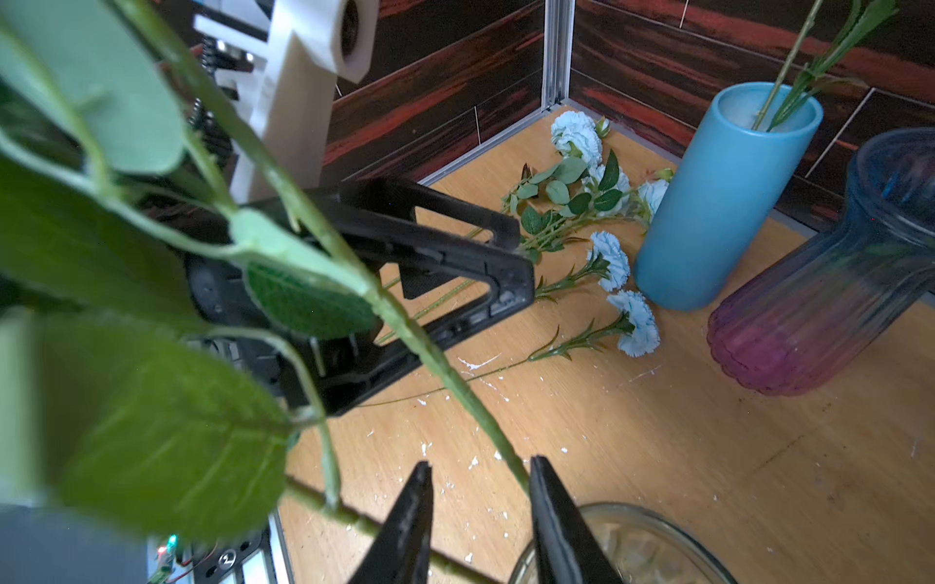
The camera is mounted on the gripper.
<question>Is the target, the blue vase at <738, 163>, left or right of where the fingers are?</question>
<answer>Should be right.</answer>
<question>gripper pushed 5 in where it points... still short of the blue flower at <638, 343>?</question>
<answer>yes</answer>
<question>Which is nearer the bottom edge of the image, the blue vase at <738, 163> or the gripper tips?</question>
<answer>The gripper tips are closer to the bottom edge than the blue vase at <738, 163>.</answer>
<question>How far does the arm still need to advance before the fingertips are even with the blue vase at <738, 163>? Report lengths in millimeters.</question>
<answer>That'd be 220 mm.</answer>
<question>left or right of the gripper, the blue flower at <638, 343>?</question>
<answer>Confirmed: right.</answer>
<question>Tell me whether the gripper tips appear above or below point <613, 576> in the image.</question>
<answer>In the image, the gripper tips are above point <613, 576>.</answer>
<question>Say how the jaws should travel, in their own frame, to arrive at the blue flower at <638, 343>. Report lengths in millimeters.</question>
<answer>It's 179 mm to the right, 122 mm down and 236 mm forward.</answer>
